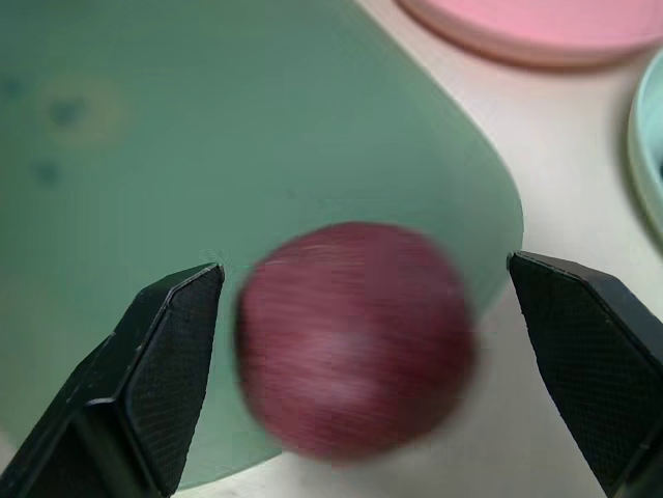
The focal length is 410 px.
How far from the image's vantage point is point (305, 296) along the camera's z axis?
0.286 ft

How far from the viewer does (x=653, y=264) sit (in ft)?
0.541

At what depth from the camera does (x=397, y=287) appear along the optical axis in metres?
0.088

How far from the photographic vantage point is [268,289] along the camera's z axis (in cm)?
9.1

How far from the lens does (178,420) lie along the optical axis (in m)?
0.070

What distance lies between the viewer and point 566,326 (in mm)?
78

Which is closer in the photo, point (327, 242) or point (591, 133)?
point (327, 242)

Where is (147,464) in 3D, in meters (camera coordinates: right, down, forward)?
(-0.027, 0.033, 0.061)

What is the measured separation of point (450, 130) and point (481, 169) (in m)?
0.025

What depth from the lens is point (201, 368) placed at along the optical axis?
0.266 feet

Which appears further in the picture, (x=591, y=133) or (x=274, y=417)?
(x=591, y=133)

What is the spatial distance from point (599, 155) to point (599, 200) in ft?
0.084

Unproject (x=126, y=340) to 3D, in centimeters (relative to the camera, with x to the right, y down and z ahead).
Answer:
(-3.1, 1.4, 6.4)

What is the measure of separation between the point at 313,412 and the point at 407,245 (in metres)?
0.041

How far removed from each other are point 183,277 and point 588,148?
0.191 m

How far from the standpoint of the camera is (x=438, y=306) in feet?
0.295

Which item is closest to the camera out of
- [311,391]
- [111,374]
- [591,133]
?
[111,374]

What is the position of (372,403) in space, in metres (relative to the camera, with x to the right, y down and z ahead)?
(0.009, 0.030, 0.079)

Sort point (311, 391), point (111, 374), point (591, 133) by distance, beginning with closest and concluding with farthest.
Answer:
point (111, 374) → point (311, 391) → point (591, 133)

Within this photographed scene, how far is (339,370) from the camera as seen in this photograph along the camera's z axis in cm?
7.9

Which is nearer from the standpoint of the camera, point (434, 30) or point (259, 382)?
point (259, 382)

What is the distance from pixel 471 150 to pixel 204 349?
150 mm

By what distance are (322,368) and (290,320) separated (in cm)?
1.2
